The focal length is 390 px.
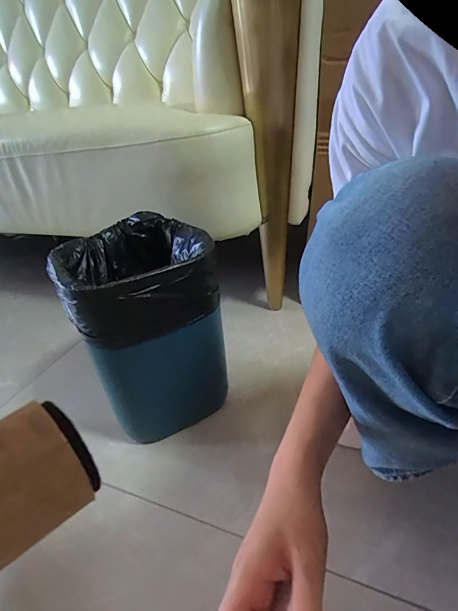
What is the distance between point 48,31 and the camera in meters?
1.17

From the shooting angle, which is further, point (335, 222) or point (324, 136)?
point (324, 136)

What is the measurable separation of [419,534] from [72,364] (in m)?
0.66

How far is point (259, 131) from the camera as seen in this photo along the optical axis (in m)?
0.66

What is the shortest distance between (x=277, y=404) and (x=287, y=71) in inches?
21.21

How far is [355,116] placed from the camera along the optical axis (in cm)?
28.6

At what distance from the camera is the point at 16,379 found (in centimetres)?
77.8

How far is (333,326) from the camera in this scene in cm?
22.5

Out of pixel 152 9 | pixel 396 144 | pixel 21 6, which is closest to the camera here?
pixel 396 144

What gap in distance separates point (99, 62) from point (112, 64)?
0.04 m

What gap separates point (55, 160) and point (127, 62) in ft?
1.95

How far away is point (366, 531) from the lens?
463 mm

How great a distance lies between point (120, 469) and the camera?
576mm

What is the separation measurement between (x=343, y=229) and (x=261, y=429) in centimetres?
46.9

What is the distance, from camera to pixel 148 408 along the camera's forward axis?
0.56m

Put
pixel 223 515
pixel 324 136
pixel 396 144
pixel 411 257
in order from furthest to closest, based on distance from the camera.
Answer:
pixel 324 136, pixel 223 515, pixel 396 144, pixel 411 257

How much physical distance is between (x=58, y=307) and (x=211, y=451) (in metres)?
0.62

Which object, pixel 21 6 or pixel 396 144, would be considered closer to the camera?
pixel 396 144

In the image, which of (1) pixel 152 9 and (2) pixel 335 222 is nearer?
(2) pixel 335 222

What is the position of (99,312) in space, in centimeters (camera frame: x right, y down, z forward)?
(-15.4, 0.8, 47.2)

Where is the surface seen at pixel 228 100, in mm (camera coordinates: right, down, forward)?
(-1, -349, 655)

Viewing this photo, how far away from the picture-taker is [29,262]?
1373 millimetres

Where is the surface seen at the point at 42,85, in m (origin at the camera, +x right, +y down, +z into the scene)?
(-0.609, -0.715, 1.260)
